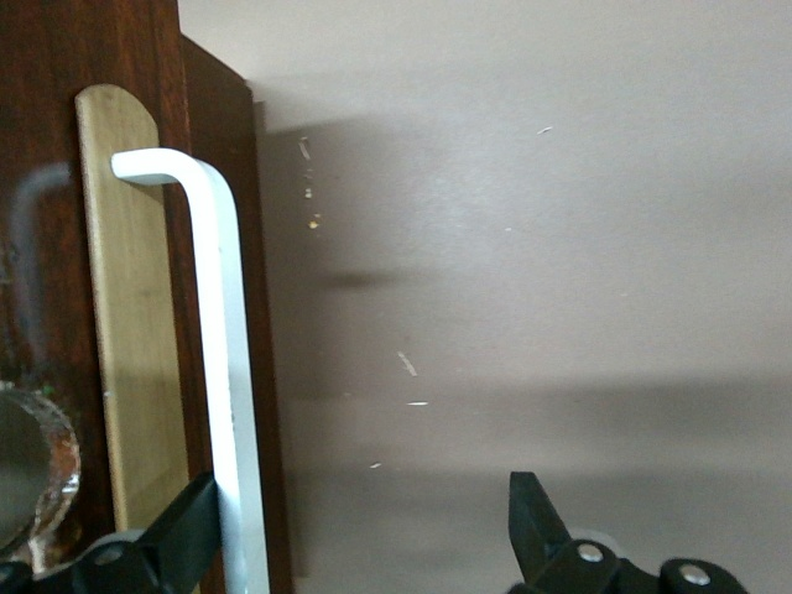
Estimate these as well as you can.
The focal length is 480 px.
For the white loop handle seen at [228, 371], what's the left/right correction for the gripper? Roughly 1.5 inches to the left for the white loop handle seen at [228, 371].
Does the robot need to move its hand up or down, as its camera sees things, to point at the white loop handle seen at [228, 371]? Move up in the image.
